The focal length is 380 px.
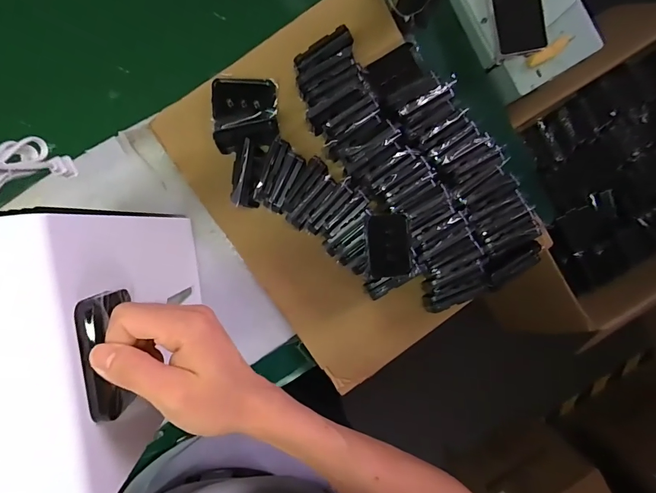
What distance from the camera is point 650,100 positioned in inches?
29.38

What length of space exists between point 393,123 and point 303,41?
17.2 centimetres

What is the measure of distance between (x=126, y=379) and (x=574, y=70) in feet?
2.713

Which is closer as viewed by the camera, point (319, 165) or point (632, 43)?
point (319, 165)

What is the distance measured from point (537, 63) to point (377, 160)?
297mm

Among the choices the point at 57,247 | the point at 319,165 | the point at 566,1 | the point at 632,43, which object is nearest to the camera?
the point at 57,247

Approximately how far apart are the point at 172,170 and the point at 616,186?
83.5 centimetres

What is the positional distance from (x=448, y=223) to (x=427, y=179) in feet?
0.221

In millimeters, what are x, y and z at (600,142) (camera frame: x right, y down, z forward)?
(543, -206, 764)

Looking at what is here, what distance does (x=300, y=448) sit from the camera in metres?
0.289

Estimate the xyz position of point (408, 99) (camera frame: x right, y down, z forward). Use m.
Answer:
(0.108, -0.196, 0.512)

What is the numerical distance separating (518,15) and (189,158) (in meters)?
0.512

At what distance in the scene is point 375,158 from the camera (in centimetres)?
52.2

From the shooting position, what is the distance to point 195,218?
0.564m

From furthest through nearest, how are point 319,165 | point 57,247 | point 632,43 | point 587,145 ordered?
point 587,145, point 632,43, point 319,165, point 57,247

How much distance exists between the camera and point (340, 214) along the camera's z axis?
20.70 inches

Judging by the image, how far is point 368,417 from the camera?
1.586m

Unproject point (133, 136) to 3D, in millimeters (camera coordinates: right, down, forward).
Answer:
(-276, -156, 545)

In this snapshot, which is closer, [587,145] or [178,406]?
[178,406]

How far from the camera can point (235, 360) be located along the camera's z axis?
0.875ft

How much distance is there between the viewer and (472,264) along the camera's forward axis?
533 millimetres

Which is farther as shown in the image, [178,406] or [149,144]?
[149,144]

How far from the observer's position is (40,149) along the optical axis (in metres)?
0.416
